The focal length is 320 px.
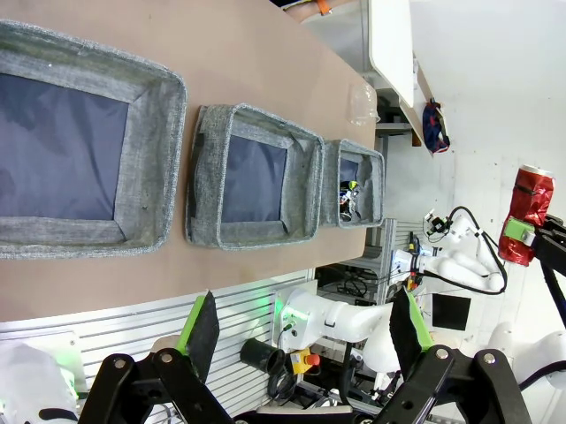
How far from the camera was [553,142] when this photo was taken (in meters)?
2.417

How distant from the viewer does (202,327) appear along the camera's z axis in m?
0.122

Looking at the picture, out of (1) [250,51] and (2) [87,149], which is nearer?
(2) [87,149]

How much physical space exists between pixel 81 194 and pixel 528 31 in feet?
8.809

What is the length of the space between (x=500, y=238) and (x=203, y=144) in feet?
1.426

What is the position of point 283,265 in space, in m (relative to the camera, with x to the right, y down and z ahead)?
(-0.008, 0.110, 0.726)

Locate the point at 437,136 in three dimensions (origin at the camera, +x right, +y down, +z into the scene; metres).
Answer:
(1.279, -0.689, 2.478)

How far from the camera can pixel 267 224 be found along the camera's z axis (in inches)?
25.74

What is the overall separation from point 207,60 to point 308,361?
941 millimetres

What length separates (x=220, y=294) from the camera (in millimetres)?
776

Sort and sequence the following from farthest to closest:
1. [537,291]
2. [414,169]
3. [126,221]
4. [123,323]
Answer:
[414,169]
[537,291]
[123,323]
[126,221]

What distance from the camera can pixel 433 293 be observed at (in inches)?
101.15

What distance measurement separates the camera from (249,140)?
22.99 inches

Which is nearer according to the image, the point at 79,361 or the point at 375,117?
the point at 79,361

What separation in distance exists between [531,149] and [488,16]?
1.653m

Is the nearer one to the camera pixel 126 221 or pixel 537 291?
pixel 126 221

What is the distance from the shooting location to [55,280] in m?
0.328

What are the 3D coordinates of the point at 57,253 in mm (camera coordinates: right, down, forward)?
(-235, 38, 270)

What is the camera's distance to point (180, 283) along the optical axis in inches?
19.67

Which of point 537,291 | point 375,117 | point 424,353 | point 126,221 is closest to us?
point 424,353

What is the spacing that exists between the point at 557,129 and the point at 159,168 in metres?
3.651

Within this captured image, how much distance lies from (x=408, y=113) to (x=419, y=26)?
30.46 inches

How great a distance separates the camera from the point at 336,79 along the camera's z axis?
0.836 meters
